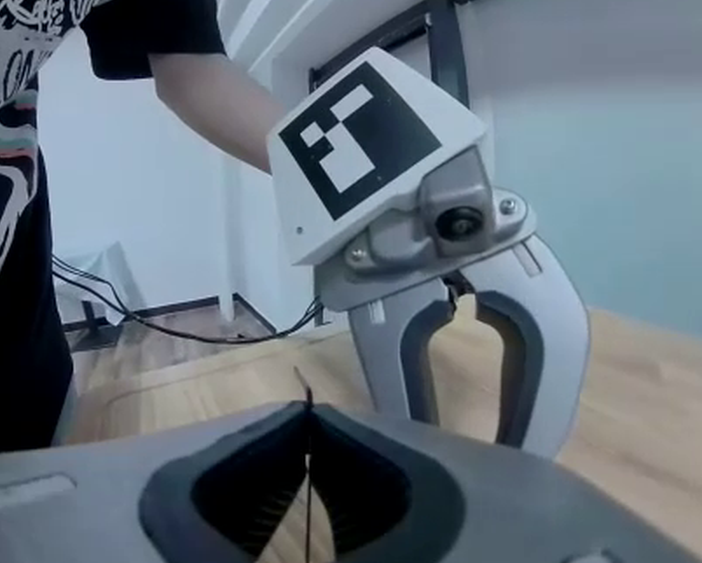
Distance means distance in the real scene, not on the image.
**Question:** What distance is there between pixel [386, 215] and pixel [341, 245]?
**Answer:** 2.8 centimeters

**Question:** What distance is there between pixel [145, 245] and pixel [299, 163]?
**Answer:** 266.5 centimeters

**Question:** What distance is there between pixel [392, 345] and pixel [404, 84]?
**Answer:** 13.4 centimeters

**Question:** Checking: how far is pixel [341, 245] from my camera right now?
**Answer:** 14.1 centimeters

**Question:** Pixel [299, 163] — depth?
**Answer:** 12.8 centimeters

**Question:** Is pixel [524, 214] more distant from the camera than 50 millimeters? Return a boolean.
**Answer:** True

